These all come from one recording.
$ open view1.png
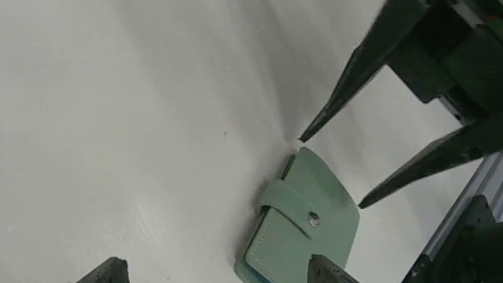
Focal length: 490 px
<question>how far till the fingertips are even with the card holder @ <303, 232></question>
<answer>Looks like 9.6 centimetres.</answer>
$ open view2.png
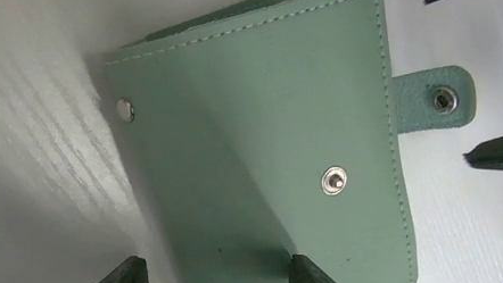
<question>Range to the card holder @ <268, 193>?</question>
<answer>I'd estimate 14.3 centimetres.</answer>
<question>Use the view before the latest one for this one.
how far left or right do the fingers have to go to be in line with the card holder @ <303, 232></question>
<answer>For the card holder @ <303, 232>: 5.1 centimetres right.</answer>
